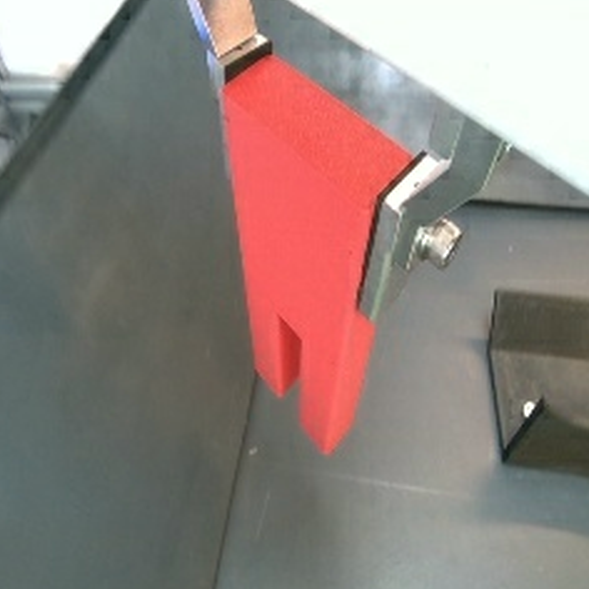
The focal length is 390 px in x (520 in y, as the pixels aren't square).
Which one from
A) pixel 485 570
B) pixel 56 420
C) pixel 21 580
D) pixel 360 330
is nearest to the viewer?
pixel 360 330

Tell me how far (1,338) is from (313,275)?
189 mm

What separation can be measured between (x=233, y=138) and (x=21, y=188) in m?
0.18

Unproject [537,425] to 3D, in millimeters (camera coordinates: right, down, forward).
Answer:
(165, 67, 267)

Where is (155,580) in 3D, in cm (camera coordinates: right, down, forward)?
(-8.8, 13.7, 24.2)

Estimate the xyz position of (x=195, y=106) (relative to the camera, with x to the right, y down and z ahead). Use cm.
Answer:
(-9.7, -13.9, 38.1)

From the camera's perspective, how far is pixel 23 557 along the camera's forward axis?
19.8 centimetres

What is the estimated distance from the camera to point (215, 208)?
14.38 inches

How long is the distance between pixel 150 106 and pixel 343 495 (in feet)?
0.97

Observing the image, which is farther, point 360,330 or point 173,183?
point 173,183

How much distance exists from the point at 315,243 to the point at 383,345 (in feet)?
0.81

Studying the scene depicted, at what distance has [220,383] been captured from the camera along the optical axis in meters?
0.32

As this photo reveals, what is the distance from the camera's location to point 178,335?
0.30 meters

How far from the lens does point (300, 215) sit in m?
0.14

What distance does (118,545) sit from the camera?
23.2 centimetres

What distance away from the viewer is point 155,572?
24.4 cm

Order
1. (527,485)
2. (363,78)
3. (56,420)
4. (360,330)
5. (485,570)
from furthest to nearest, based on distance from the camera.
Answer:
(363,78), (527,485), (485,570), (56,420), (360,330)

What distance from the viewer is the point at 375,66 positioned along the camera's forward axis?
432 millimetres

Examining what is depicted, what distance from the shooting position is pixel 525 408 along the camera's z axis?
1.040 ft

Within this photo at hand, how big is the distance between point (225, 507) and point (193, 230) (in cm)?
17.3

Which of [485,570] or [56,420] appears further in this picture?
[485,570]

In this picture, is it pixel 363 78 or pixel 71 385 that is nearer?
pixel 71 385

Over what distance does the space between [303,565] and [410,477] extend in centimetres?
9.7
